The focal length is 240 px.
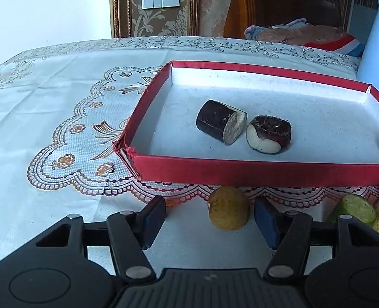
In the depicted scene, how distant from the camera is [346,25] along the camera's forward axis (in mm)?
2543

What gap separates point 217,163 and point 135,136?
0.08 metres

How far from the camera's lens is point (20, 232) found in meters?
0.14

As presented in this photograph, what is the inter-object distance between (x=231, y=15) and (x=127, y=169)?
1.17 meters

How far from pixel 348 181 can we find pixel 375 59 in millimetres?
355

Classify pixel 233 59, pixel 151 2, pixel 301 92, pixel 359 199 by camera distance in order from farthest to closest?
pixel 151 2, pixel 233 59, pixel 301 92, pixel 359 199

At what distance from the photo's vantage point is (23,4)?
1.853 ft

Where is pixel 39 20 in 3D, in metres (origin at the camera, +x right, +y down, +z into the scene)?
(-0.538, -0.451, 0.632)

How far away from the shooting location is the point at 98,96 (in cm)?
30.9

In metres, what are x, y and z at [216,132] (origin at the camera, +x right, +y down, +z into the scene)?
(0.024, -0.019, 0.214)

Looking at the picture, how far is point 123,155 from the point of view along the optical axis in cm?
17.1

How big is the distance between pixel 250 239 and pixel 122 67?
354 mm

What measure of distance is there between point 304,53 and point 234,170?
509 millimetres

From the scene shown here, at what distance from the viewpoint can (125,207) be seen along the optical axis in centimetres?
17.0

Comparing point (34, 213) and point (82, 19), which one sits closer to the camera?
point (34, 213)

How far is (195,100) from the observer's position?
293 mm

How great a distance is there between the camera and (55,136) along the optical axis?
0.24 m

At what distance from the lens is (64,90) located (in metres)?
0.33

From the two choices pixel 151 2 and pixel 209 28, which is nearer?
pixel 151 2

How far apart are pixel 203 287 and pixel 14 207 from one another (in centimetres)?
18.3

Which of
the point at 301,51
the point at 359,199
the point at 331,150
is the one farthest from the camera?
the point at 301,51

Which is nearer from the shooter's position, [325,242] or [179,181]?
[325,242]

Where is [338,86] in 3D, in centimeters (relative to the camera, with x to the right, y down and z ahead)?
(22.1, -10.1, 30.2)
